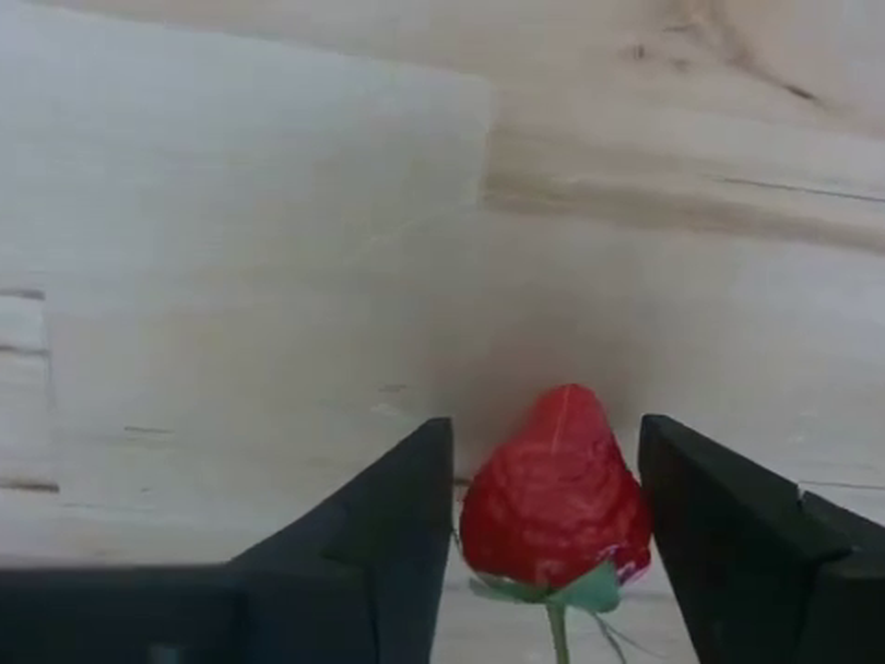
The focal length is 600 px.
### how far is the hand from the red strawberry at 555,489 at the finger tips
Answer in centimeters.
1.8 centimeters

